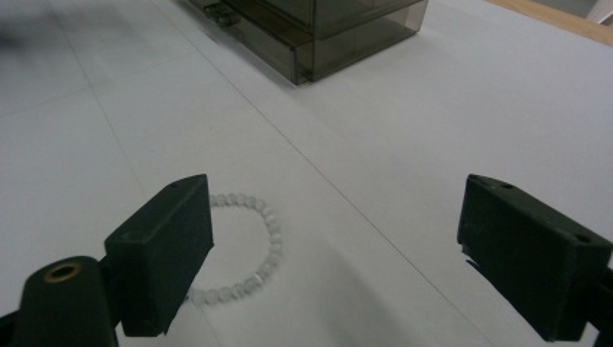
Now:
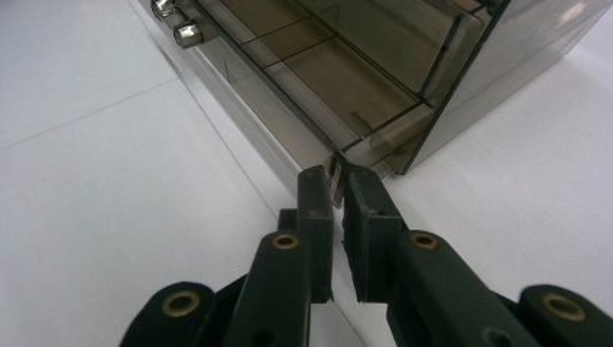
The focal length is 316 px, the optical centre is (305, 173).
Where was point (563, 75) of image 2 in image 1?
[417, 42]
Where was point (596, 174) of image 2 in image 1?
[421, 81]
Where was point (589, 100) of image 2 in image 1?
[428, 52]
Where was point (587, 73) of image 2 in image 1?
[431, 41]
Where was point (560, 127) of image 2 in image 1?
[408, 64]
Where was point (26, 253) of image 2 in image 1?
[127, 116]
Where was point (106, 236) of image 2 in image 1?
[164, 109]
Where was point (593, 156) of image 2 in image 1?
[422, 74]
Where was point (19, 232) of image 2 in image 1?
[123, 109]
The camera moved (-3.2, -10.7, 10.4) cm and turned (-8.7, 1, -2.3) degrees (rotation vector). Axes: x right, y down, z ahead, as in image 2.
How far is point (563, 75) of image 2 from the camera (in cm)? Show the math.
Same point in image 1: (417, 42)
Lens distortion: small
With the camera's turn undone = (417, 42) rotated by (8.7, -1, 2.3) degrees = (426, -12)
Disparity in x = 426 - 563 = -137 px
Pixels from centre = 426 - 305 = 121 px
Depth = (focal length * move right - pixels from centre * move ahead) / disparity = (316 * (-3.2) - 121 * 10.4) / (-137) = (-1011.2 - 1258.4) / (-137) = -2269.6 / (-137) = 16.6 cm
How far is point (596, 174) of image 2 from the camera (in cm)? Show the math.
Same point in image 1: (421, 81)
Lens distortion: small
With the camera's turn undone = (421, 81) rotated by (8.7, -1, 2.3) degrees = (426, 32)
Disparity in x = 426 - 596 = -170 px
Pixels from centre = 426 - 305 = 121 px
Depth = (focal length * move right - pixels from centre * move ahead) / disparity = (316 * (-3.2) - 121 * 10.4) / (-170) = (-1011.2 - 1258.4) / (-170) = -2269.6 / (-170) = 13.4 cm
